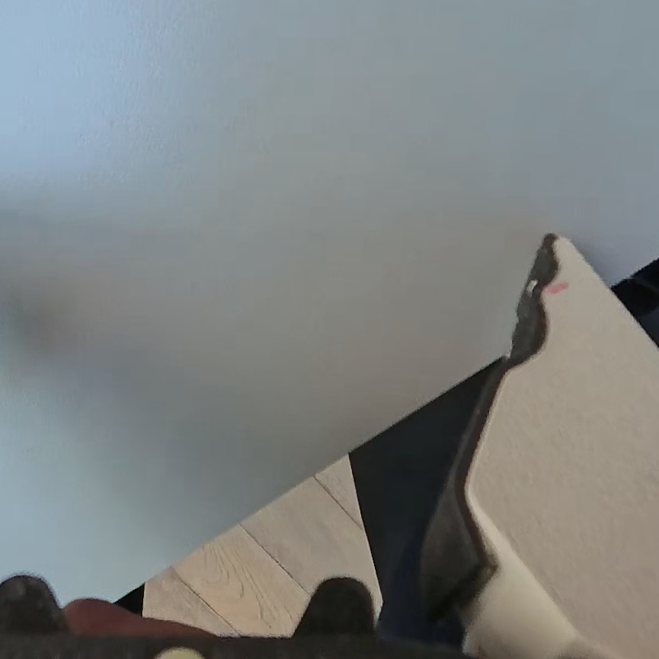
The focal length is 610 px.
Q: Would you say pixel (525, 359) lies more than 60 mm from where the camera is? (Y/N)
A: Y
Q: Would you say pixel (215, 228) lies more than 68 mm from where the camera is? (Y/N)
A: Y
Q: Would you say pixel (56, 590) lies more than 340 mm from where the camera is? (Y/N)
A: N
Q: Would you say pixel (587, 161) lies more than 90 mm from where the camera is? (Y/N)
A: Y
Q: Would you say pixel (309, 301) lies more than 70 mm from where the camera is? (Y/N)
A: Y
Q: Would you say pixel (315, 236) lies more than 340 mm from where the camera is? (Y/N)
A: N
